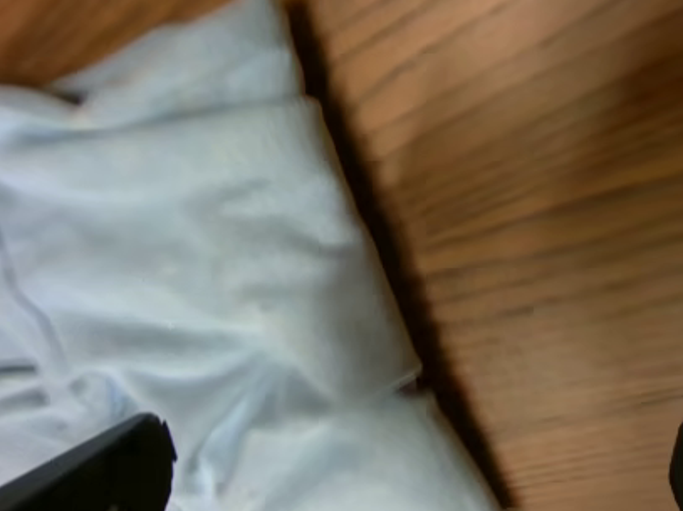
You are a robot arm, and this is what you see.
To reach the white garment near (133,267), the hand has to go left.
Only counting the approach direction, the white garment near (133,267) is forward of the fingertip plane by 3.8 inches.
